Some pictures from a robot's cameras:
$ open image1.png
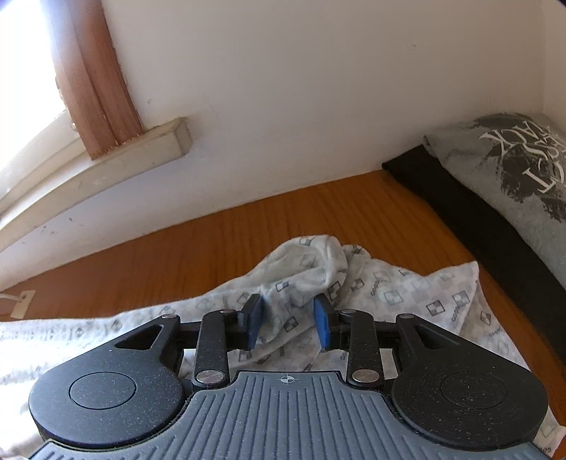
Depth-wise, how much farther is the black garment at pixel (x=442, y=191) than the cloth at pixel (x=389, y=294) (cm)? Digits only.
9.3
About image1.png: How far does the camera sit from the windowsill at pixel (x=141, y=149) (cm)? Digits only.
19.0
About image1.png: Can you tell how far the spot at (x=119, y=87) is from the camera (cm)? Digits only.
17.6
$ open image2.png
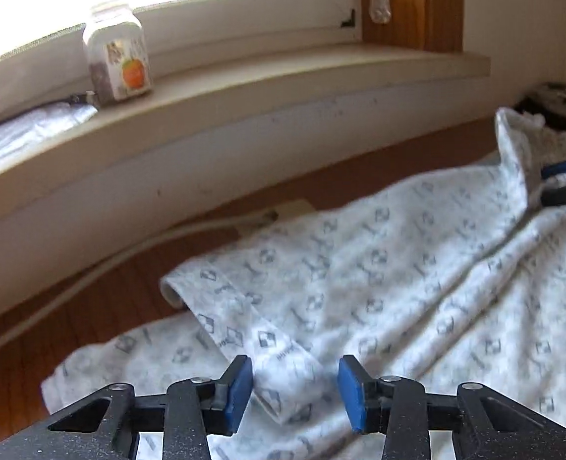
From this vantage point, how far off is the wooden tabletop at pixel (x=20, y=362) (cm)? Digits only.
19.4
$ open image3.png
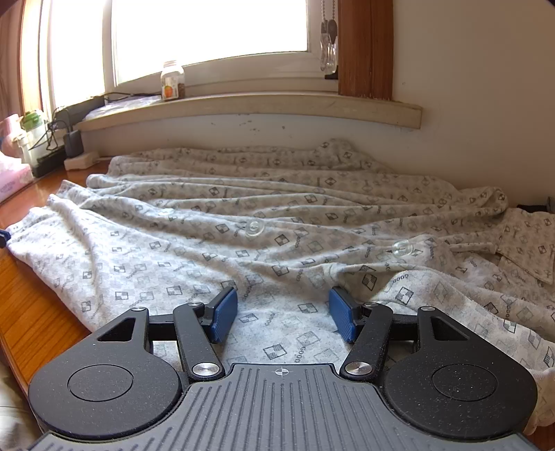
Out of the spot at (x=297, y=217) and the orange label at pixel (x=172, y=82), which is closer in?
spot at (x=297, y=217)
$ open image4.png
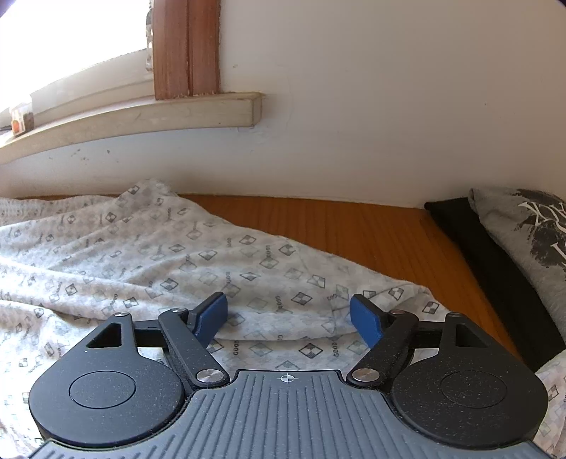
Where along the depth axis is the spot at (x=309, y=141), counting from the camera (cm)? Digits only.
24.0
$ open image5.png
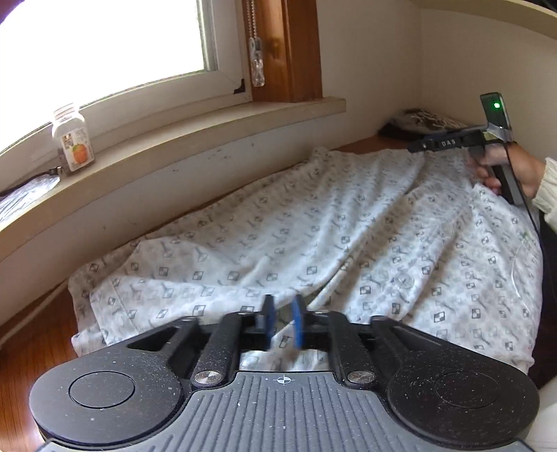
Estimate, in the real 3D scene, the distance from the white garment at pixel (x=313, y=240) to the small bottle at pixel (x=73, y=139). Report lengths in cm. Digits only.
30.3
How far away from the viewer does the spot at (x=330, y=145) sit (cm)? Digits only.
51.7
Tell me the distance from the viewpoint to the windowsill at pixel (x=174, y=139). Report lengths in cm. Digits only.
26.5
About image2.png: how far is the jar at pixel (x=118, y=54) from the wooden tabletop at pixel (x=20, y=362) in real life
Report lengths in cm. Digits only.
22.5
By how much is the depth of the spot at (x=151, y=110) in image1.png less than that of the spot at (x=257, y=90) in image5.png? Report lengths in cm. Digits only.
23.0
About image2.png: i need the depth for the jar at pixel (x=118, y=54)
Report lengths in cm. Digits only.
23.0
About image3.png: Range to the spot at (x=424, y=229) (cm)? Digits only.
21.8
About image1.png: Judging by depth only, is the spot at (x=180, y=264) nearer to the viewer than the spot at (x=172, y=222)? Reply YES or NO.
YES
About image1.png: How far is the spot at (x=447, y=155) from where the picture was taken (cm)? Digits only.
22.1
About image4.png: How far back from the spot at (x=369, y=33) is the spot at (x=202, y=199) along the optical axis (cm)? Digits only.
8.8
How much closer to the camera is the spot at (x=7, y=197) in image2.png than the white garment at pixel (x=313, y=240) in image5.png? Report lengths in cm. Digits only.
8.6
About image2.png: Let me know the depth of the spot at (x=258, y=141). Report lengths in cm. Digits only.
32.1
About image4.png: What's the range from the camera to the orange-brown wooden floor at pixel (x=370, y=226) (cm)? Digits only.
24.2
